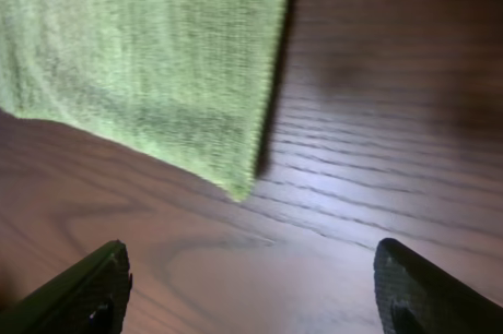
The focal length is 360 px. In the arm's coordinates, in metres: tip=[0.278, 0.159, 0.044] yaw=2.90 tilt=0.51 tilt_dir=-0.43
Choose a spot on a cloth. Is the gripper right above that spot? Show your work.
Cloth: at (110, 37)
Going straight down, the gripper lands at: (317, 182)
Offset right in the picture ≈ -0.107 m
Offset up in the picture ≈ 0.053 m
Picture right, in the arm's axes = (cos(yaw), sin(yaw)) = (cos(2.90), sin(2.90)) = (-0.971, 0.239)
Picture up, in the arm's axes = (-sin(yaw), cos(yaw)) = (-0.239, -0.971)
Move = offset right * picture right + offset up * picture up = -0.107 * (-0.971, 0.239) + 0.053 * (-0.239, -0.971) = (0.091, -0.077) m
Goal = tip + move = (0.278, 0.159) + (0.091, -0.077) = (0.369, 0.082) m
Length of the move = sqrt(0.091^2 + (-0.077)^2) = 0.119 m
Lined up (within 0.02 m)? 0.119 >= 0.02, so no
